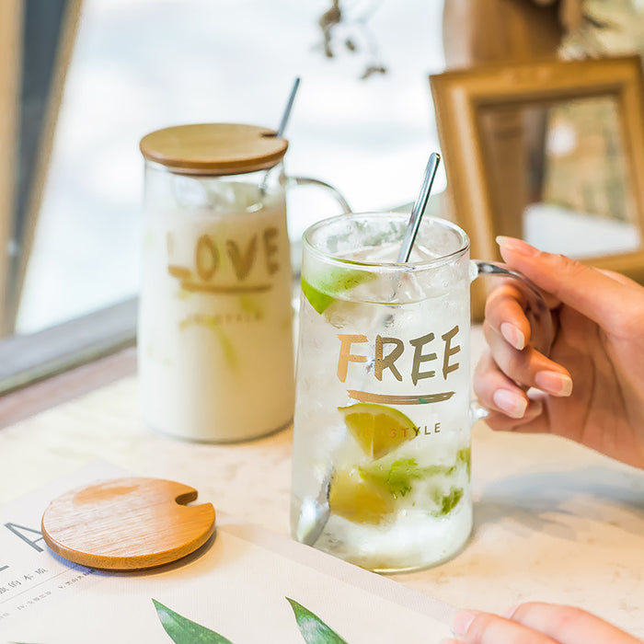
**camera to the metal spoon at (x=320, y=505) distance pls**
0.603 m.

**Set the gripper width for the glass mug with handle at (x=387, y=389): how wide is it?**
0.108 m.

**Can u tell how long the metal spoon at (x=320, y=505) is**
0.181 m.

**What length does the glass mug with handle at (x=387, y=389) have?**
0.154 m.

